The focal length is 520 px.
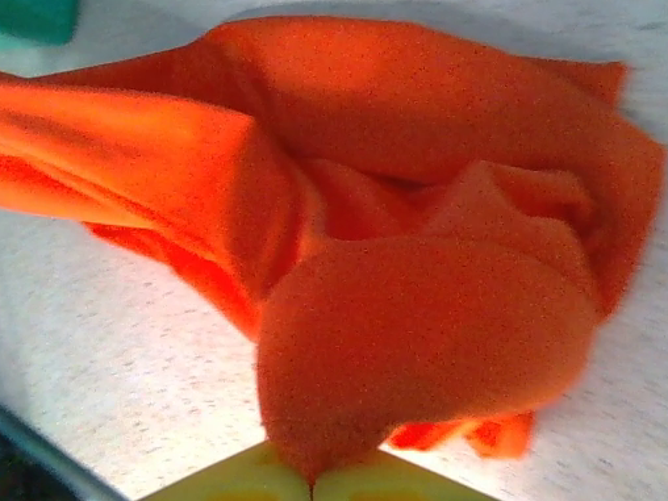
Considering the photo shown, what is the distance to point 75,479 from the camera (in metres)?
0.479

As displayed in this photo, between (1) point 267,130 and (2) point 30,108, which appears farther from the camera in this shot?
(1) point 267,130

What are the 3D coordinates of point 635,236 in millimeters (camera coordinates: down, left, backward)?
(-7, -149, -262)

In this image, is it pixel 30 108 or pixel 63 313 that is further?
pixel 63 313

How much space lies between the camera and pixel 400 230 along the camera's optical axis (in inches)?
11.71

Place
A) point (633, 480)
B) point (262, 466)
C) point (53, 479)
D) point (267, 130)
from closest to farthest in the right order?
point (262, 466)
point (633, 480)
point (267, 130)
point (53, 479)

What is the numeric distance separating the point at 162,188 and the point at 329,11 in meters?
0.177

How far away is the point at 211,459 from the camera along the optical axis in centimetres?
39.8

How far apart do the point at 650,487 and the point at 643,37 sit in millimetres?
229

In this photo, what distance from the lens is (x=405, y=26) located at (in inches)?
12.39

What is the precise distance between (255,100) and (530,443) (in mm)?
280

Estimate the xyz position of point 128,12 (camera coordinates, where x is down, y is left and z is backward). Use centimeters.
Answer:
(-22.3, 19.3, -47.7)

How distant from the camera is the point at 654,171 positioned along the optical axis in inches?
10.24

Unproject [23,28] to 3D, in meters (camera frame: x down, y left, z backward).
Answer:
(-0.209, 0.293, -0.471)

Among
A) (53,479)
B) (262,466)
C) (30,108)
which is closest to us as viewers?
(262,466)

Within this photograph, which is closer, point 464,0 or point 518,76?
point 518,76

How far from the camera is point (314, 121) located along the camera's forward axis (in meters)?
0.342

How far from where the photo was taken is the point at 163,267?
0.436 metres

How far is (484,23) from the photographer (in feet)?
1.033

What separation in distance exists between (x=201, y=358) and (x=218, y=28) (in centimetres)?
25.4

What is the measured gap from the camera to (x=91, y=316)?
48.0 centimetres

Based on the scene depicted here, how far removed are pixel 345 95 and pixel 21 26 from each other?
348 mm

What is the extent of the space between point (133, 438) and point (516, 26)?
43.3cm
